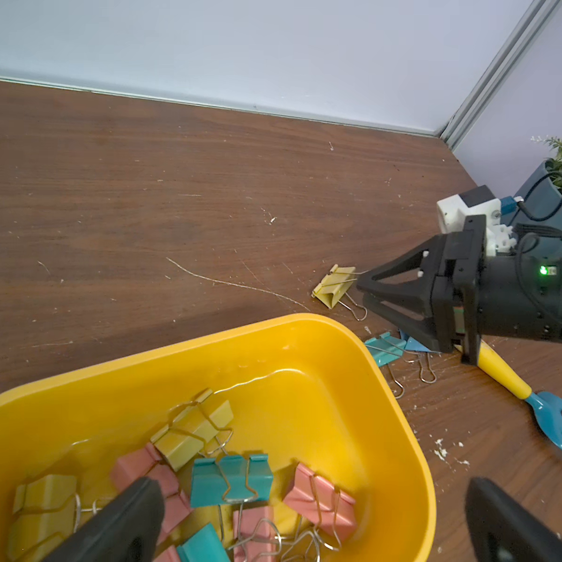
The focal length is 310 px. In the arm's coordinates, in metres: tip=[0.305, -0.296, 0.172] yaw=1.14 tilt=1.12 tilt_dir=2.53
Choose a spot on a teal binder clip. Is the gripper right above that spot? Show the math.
Teal binder clip: pixel (232, 478)
Going straight down, the gripper lands at: (231, 515)
Gap right in the image ≈ -0.004 m
Gap up in the image ≈ 0.018 m
Image right, in the arm's axes = (cos(yaw), sin(yaw)) = (cos(1.14), sin(1.14)) = (0.418, 0.909)
Image up, in the arm's axes = (-sin(yaw), cos(yaw)) = (-0.909, 0.418)
Move = gap right × image right + gap up × image up = -0.004 × (0.418, 0.909) + 0.018 × (-0.909, 0.418) = (-0.018, 0.004) m
Goal = tip + move = (0.305, -0.296) + (-0.018, 0.004) = (0.287, -0.292) m
Length of the move = √((-0.018)² + 0.004²) = 0.018 m
Lined up (within 0.02 m)? 0.018 < 0.02, so yes
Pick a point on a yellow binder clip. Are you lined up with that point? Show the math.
Yellow binder clip: pixel (329, 291)
Going straight down, the gripper lands at: (231, 515)
Gap right in the image ≈ 0.075 m
Gap up in the image ≈ 0.185 m
Image right, in the arm's axes = (cos(yaw), sin(yaw)) = (cos(1.14), sin(1.14)) = (0.418, 0.909)
Image up, in the arm's axes = (-sin(yaw), cos(yaw)) = (-0.909, 0.418)
Move = gap right × image right + gap up × image up = 0.075 × (0.418, 0.909) + 0.185 × (-0.909, 0.418) = (-0.137, 0.146) m
Goal = tip + move = (0.305, -0.296) + (-0.137, 0.146) = (0.168, -0.150) m
Length of the move = √((-0.137)² + 0.146²) = 0.200 m
Lined up (within 0.02 m)? 0.200 ≥ 0.02, so no
